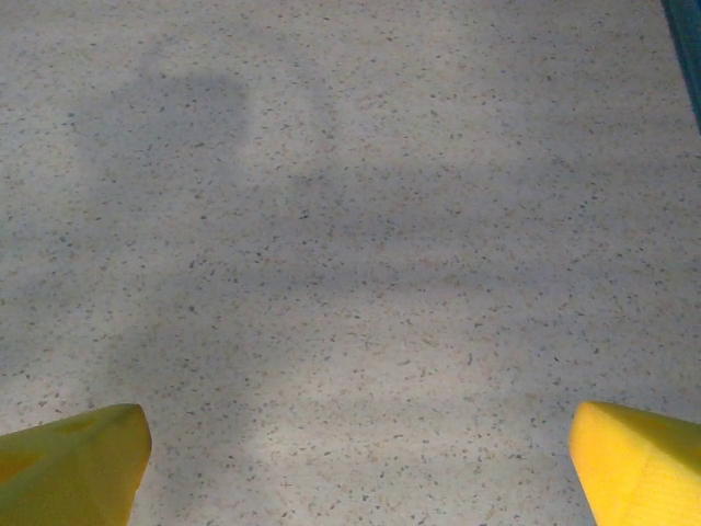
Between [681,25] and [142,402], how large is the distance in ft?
1.735

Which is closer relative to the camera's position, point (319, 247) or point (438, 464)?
point (438, 464)

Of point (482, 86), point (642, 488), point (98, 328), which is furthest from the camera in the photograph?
point (482, 86)

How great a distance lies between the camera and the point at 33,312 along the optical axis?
0.292 metres

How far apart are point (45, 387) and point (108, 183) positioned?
149mm

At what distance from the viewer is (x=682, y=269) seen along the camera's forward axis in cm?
30.5

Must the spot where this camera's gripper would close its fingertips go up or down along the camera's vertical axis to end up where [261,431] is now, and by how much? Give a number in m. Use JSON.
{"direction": "down", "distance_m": 0.070}

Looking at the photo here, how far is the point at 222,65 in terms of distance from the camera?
1.154 ft

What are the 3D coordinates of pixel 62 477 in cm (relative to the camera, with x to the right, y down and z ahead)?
(-4.7, 3.4, 6.9)

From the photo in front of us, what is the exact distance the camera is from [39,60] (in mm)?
352

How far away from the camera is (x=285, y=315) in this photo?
0.294 metres

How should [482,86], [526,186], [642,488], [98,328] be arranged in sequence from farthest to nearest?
1. [482,86]
2. [526,186]
3. [98,328]
4. [642,488]

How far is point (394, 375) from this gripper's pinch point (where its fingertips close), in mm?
195

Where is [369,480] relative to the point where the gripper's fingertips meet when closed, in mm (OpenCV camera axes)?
(9, 97, 172)

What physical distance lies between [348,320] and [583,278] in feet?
0.554

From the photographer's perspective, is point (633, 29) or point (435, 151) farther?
point (633, 29)

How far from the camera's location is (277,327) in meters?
0.291

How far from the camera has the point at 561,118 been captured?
0.341m

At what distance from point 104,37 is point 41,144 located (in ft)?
0.353

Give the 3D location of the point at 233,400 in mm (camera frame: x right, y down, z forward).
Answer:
(-77, 86, 277)

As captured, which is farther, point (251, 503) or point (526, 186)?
point (526, 186)

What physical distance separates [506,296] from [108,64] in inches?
14.40

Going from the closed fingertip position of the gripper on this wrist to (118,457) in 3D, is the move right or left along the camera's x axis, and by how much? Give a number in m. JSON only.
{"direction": "left", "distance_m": 0.048}

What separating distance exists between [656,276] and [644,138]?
114mm

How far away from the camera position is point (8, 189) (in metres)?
0.319

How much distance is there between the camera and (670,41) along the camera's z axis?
0.364m

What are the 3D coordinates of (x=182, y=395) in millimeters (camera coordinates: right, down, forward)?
(-111, 83, 278)
